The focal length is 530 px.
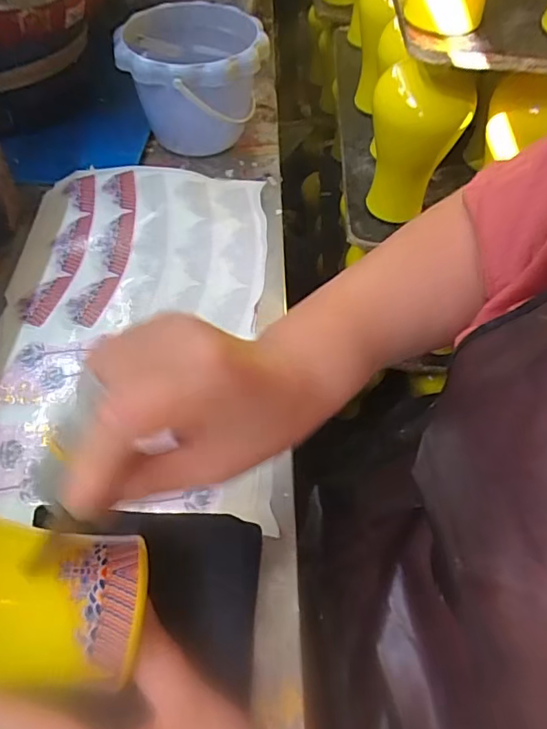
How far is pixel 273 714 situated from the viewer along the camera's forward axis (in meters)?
0.304

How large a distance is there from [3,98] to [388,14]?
517 millimetres

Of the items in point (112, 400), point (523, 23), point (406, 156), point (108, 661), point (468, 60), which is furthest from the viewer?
point (406, 156)

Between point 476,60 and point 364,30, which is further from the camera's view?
point 364,30

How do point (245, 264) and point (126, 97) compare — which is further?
point (126, 97)

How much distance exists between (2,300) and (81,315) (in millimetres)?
79

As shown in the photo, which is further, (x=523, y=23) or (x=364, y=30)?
(x=364, y=30)

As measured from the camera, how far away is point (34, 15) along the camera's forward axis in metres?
0.489

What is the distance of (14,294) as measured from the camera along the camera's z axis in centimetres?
47.6

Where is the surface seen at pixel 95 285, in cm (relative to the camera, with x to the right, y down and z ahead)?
(-16.6, -7.3, 48.3)

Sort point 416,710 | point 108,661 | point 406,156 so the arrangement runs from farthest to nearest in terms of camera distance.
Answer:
point 406,156, point 416,710, point 108,661

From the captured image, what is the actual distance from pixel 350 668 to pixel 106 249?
0.412 metres

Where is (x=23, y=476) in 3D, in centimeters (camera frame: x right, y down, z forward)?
(-17.9, 8.0, 37.3)

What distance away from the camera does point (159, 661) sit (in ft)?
0.765

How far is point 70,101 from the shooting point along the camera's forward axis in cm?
62.4

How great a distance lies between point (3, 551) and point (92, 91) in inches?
23.64

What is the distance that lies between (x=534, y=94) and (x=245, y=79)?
29.0 cm

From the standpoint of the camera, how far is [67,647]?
0.221 metres

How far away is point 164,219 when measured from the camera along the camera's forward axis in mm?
531

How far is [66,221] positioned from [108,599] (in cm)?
41.7

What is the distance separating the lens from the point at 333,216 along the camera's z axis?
1096 millimetres

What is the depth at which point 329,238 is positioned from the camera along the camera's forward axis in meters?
1.105

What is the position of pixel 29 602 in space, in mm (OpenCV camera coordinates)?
(-105, 102, 224)
